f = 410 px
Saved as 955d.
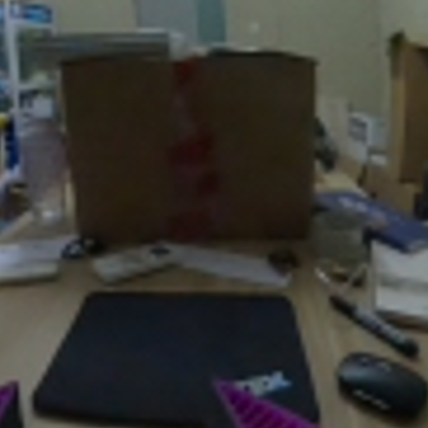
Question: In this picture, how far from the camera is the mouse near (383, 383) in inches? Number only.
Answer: 13.0

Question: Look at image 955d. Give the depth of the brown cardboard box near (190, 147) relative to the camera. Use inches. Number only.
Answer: 25.3

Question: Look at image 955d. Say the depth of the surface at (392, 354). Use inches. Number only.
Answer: 16.1

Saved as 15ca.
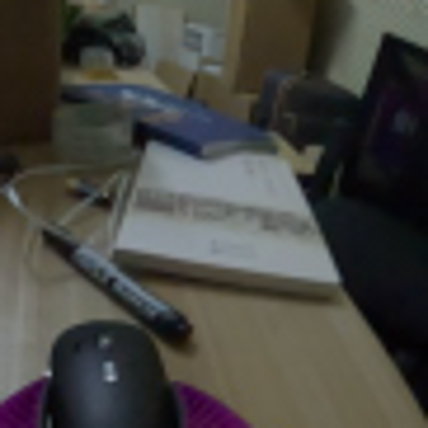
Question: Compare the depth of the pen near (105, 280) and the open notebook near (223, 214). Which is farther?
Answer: open notebook

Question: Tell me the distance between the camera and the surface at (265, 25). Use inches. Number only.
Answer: 73.7

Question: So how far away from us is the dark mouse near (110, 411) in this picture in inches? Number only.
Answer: 5.3

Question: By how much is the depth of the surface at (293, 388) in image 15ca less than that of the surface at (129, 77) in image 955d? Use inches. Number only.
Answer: 14.7

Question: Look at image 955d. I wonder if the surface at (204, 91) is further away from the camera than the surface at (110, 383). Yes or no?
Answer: yes

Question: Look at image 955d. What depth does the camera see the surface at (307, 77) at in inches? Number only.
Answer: 24.8

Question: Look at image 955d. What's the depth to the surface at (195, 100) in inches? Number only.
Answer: 24.4

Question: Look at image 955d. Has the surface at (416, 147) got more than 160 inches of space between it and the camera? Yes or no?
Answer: no

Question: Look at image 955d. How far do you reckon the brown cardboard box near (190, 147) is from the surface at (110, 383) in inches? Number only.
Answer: 15.6

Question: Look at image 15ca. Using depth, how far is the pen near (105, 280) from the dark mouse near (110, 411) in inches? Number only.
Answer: 5.2

